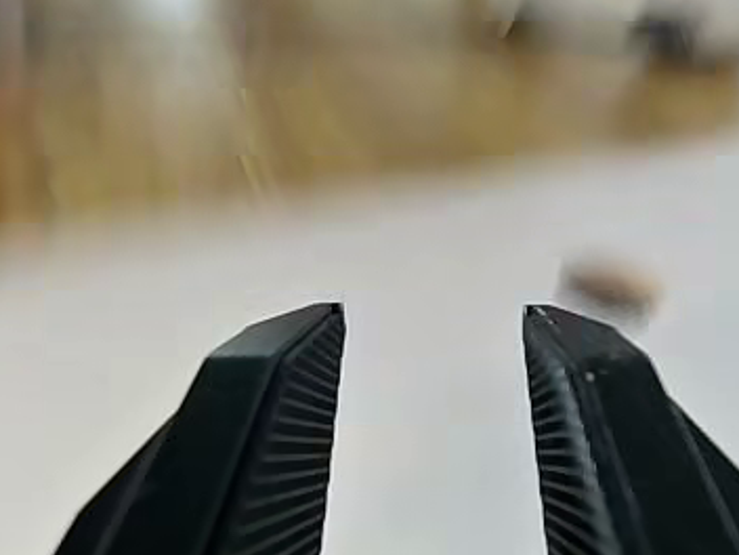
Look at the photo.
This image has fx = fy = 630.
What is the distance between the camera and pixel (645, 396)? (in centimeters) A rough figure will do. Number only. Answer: 6
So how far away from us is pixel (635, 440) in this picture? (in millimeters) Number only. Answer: 60
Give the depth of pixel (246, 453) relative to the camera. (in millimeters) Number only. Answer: 64
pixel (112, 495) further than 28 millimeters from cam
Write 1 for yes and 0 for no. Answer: 1
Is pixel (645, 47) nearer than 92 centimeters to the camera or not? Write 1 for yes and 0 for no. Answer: 1
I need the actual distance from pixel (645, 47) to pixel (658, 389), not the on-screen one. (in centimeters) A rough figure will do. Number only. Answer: 66
